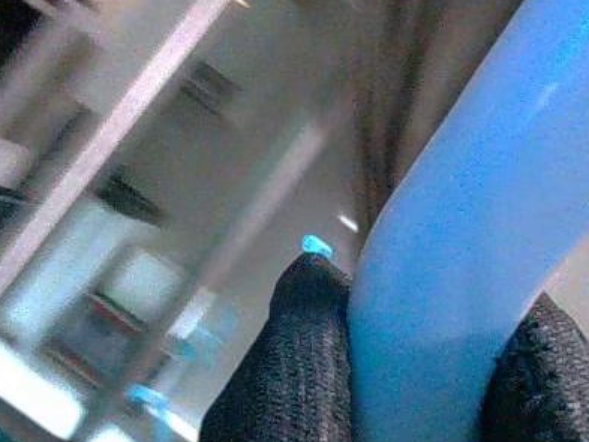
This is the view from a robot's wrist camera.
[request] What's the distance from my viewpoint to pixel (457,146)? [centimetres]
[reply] 6.9 centimetres or so.
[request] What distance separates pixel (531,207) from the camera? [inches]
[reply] Roughly 2.6 inches.
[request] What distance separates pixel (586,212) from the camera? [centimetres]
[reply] The depth is 6.7 centimetres.
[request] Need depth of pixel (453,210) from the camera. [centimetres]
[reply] Its depth is about 6.8 centimetres.
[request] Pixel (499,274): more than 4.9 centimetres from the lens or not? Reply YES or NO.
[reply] YES
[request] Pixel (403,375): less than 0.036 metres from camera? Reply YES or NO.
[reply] NO
